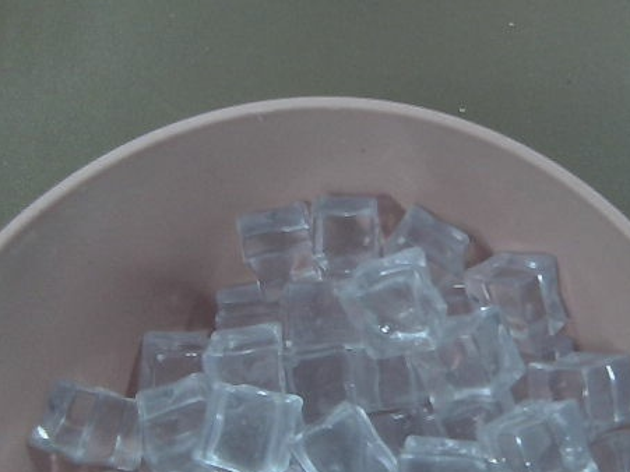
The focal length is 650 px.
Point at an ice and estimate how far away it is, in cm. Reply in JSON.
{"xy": [88, 423], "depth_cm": 18.8}
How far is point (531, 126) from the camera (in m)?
0.28
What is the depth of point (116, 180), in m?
0.17
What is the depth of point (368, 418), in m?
0.18
